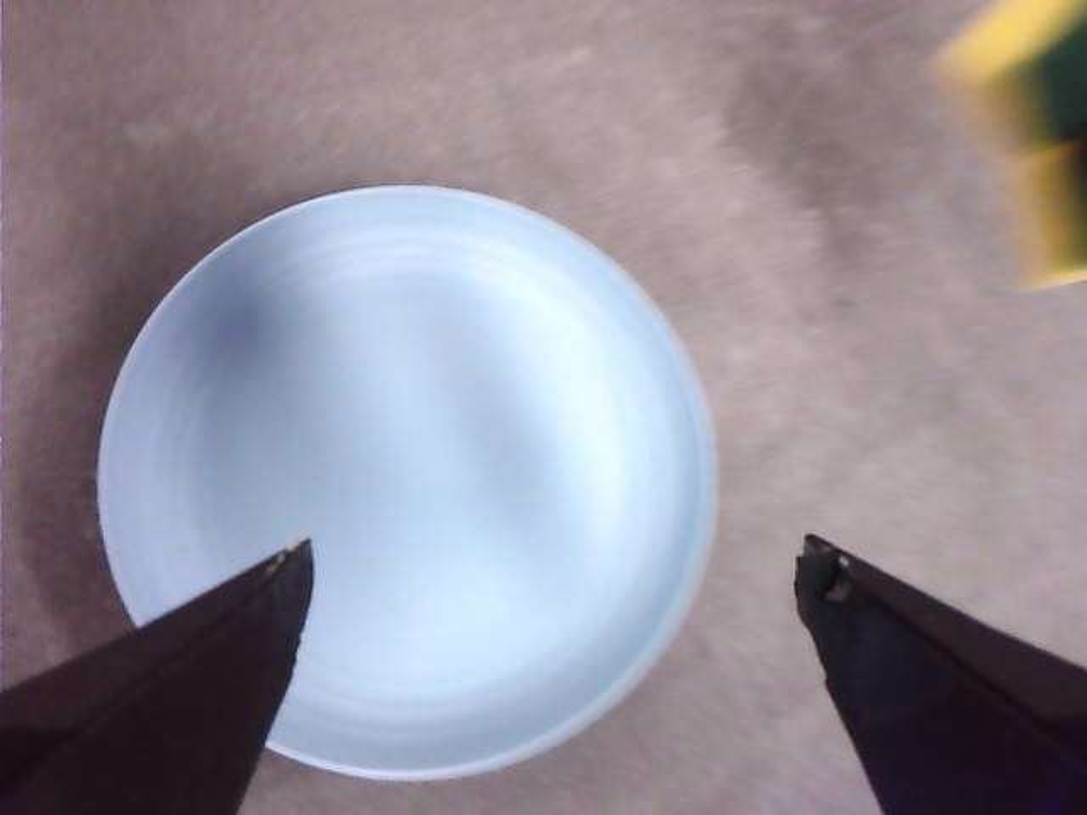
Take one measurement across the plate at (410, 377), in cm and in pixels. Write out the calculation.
True span ~ 19.9 cm
Opposite edges: (191, 272), (636, 683)
Apparent span = sqrt((636 - 191)**2 + (683 - 272)**2) = 606 px
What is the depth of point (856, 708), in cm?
11.2
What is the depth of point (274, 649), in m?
0.112
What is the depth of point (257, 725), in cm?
10.8
